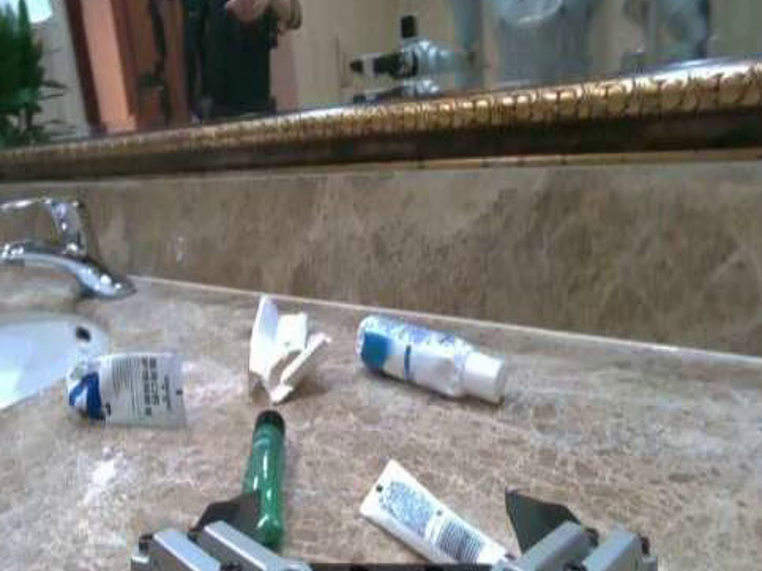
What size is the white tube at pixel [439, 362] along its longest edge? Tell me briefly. 14 centimeters.
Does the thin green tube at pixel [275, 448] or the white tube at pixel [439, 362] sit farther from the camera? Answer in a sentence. That's the white tube.
